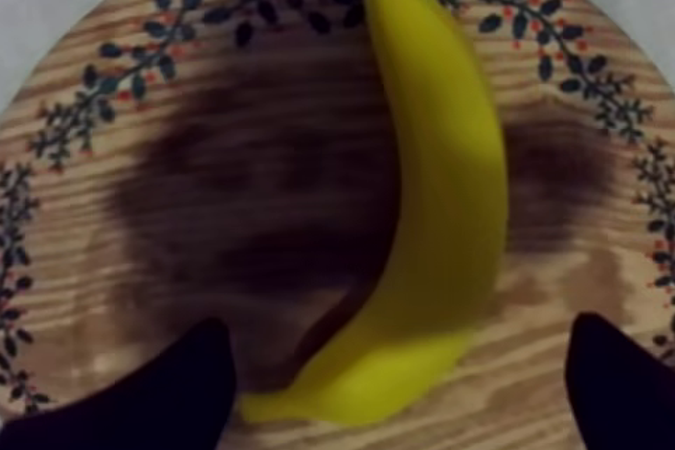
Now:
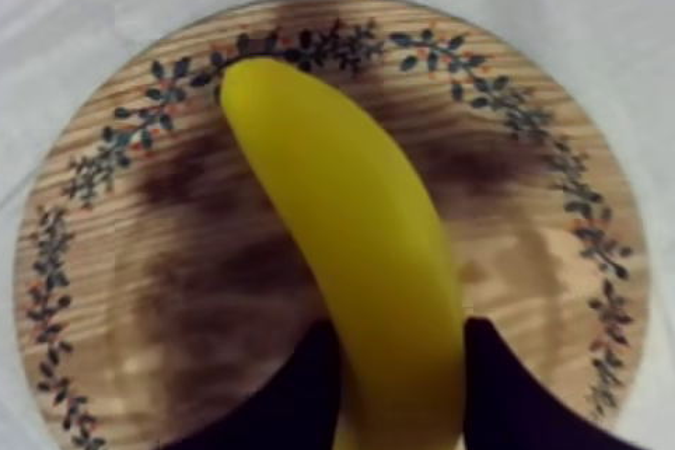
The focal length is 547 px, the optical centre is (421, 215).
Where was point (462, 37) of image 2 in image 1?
[560, 0]
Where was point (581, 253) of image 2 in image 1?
[656, 280]
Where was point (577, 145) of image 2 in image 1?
[672, 152]
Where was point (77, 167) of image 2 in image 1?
[49, 117]
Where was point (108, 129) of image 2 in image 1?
[91, 70]
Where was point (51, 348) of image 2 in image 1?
[7, 336]
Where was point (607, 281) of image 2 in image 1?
out of view
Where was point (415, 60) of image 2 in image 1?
[498, 22]
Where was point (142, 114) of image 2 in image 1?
[136, 53]
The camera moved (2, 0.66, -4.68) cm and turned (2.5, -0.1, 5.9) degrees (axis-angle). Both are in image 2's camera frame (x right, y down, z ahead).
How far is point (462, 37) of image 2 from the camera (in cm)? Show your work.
In image 1: (560, 0)
Lens distortion: too large to triangulate
Estimated depth ≈ 20.4 cm
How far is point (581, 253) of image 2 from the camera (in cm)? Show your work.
In image 1: (656, 280)
Lens distortion: too large to triangulate
Estimated depth ≈ 24.0 cm
